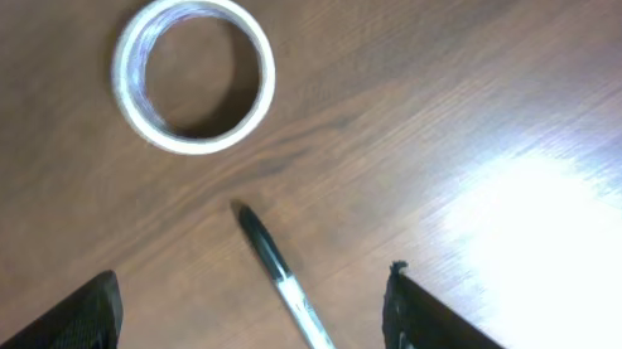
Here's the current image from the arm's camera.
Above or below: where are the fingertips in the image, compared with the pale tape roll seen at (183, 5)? In the image, the fingertips are below the pale tape roll seen at (183, 5).
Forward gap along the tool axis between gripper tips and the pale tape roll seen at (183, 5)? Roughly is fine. Looks like 176 millimetres.
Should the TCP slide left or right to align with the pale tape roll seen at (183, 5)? Left, no doubt.
